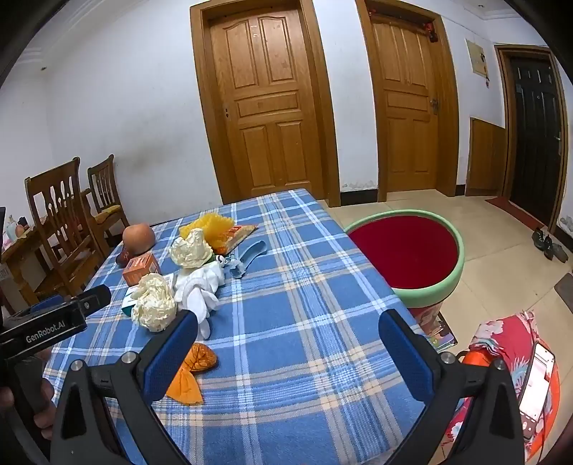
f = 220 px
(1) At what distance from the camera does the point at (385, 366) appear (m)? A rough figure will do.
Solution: 0.16 metres
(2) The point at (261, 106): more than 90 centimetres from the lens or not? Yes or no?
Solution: yes
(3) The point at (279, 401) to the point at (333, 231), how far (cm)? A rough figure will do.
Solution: 28 centimetres
